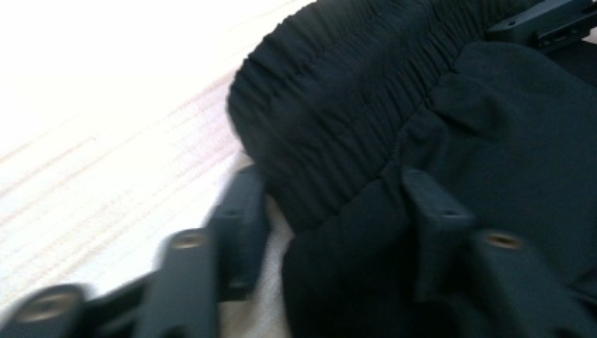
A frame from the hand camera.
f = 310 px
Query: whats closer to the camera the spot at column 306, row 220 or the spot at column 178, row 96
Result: The spot at column 306, row 220.
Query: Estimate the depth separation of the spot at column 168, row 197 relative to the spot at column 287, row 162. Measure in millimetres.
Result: Approximately 26mm.
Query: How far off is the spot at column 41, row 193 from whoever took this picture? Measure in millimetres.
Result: Approximately 122mm.
